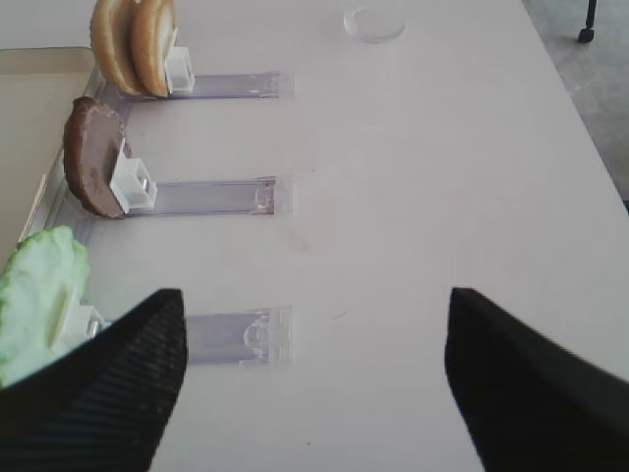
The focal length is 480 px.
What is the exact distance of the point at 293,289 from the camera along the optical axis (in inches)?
14.03

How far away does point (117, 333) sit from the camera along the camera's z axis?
0.093 metres

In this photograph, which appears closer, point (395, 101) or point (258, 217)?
point (258, 217)

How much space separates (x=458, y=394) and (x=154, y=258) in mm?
307

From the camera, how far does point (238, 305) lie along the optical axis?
13.77 inches

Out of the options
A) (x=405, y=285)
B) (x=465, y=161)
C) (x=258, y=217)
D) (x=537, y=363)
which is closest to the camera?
(x=537, y=363)

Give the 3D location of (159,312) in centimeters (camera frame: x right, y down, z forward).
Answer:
(-3.4, 2.0, 10.3)

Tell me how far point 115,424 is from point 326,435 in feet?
0.777

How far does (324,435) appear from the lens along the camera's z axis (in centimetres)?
29.6

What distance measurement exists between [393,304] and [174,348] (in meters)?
0.252

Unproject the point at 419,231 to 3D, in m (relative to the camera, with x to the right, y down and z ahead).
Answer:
(0.082, 0.009, 0.385)

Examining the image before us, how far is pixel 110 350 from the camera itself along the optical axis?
0.286ft

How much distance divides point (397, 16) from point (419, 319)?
1.247ft

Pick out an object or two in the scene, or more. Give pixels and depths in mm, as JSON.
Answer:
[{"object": "lettuce", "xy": [34, 301], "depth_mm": 270}]

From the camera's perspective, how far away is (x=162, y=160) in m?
0.437

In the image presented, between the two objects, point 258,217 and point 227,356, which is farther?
point 258,217

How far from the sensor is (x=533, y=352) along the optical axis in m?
0.087

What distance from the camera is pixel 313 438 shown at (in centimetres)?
29.5
